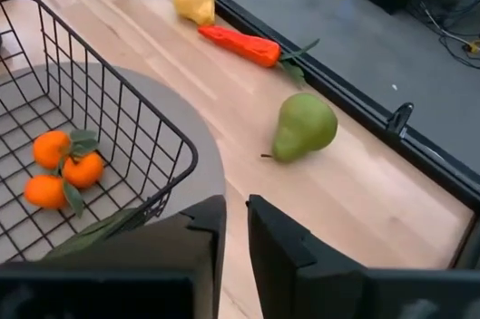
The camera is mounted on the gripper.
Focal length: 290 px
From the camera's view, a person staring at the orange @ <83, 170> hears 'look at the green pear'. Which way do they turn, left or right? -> right
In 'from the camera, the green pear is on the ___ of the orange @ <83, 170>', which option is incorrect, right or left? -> left
